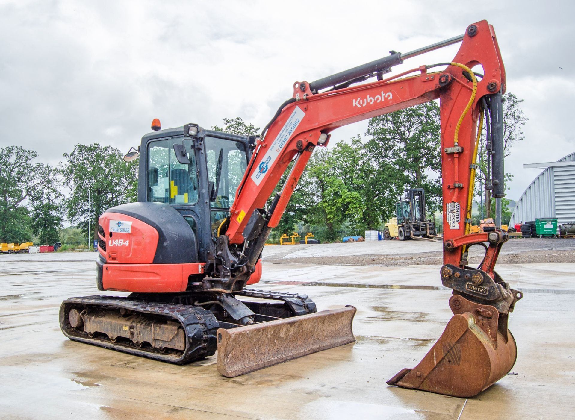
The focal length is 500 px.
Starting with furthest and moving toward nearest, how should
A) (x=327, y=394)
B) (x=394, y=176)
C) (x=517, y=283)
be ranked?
(x=394, y=176) → (x=517, y=283) → (x=327, y=394)

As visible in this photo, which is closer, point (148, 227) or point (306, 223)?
point (148, 227)

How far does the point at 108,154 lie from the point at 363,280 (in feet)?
193

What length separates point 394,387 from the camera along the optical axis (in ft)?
14.4

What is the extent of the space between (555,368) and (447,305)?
3994 millimetres

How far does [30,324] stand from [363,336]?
5396 mm

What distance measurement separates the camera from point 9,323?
8242 mm

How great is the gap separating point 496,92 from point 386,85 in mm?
1019

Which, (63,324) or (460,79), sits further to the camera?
(63,324)

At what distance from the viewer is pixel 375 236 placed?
39.8 meters

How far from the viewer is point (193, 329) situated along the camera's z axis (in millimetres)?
5203

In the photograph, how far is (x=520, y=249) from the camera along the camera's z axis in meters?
23.1

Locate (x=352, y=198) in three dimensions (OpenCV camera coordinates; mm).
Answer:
(6499, -1106, 49938)

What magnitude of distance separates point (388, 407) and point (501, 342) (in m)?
1.12

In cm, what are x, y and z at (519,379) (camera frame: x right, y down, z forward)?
(210, 154, 454)

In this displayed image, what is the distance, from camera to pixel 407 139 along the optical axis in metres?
47.4

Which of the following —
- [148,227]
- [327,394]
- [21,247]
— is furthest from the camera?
[21,247]

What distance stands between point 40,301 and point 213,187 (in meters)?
7.10

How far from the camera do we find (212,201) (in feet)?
20.4

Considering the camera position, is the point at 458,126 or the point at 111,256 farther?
the point at 111,256

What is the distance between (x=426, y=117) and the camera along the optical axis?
4653cm

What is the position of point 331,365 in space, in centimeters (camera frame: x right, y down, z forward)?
(46, 160, 516)

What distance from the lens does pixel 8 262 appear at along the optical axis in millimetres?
31953
